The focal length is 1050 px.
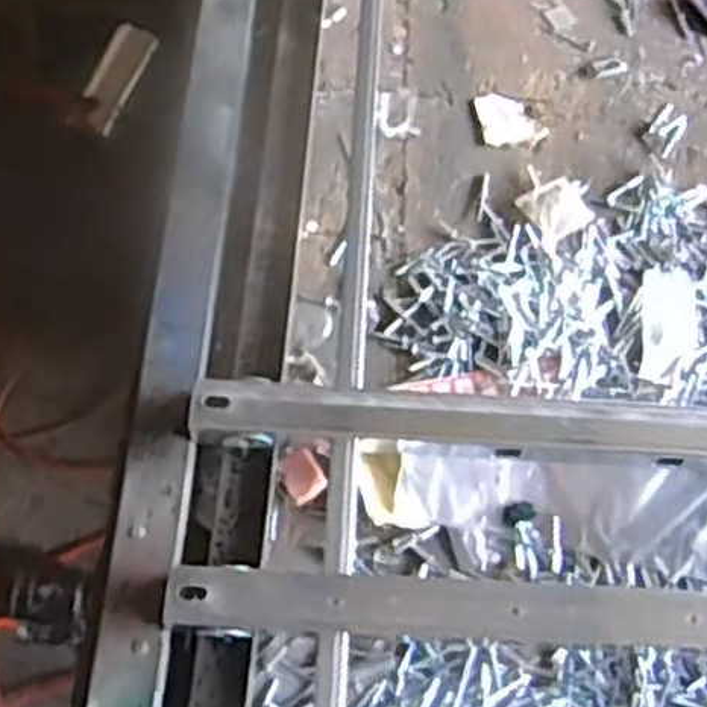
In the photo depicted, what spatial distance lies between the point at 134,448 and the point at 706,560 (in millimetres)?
460

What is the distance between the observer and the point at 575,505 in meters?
0.856

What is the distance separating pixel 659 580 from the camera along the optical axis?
841mm

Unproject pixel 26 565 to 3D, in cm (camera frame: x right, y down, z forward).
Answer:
(-42.8, 27.5, 143.7)

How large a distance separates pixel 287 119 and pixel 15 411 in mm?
844

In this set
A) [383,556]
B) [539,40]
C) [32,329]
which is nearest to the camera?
[383,556]

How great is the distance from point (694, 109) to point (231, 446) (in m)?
0.574

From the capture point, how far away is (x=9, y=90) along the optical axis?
1.813 meters

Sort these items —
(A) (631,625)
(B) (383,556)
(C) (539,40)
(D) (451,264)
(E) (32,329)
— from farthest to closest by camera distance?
1. (E) (32,329)
2. (C) (539,40)
3. (D) (451,264)
4. (B) (383,556)
5. (A) (631,625)

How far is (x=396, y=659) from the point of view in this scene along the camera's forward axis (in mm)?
823

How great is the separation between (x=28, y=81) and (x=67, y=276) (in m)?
0.401

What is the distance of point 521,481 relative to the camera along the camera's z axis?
34.05 inches

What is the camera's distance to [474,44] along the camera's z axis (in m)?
1.056

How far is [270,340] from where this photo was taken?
86.8 cm

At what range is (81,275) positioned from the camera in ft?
5.473

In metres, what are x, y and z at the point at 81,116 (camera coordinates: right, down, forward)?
(-0.464, -0.406, 1.787)

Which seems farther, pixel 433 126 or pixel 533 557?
pixel 433 126

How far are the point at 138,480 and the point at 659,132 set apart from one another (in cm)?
59.2

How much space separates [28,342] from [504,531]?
100.7cm

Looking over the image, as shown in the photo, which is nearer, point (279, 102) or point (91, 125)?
point (279, 102)

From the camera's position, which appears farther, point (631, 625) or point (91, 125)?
point (91, 125)

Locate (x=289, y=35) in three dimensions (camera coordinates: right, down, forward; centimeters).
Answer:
(-6.2, -30.3, 98.2)

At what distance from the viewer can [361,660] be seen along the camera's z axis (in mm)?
825
